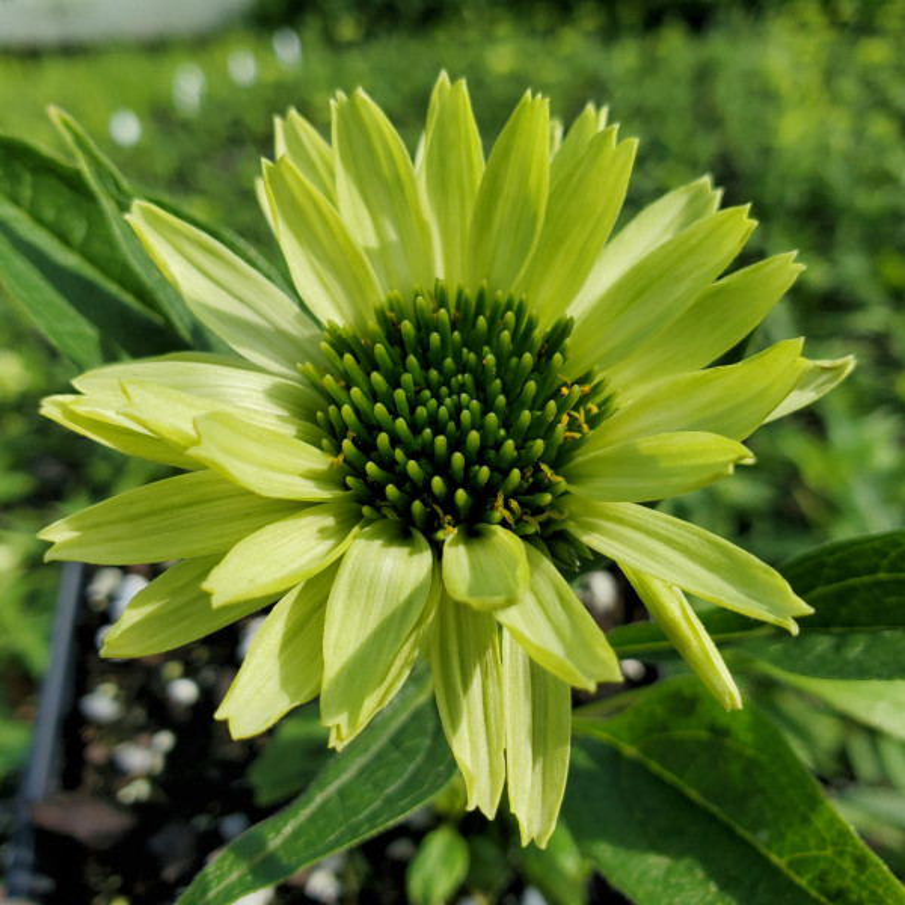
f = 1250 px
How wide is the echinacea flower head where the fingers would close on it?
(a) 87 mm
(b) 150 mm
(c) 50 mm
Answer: a
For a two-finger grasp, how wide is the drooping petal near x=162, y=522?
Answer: 8 mm
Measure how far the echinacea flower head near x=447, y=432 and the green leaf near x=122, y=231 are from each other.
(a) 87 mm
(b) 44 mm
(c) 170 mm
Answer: b
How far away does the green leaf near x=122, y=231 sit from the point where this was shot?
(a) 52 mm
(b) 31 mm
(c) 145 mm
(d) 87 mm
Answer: c
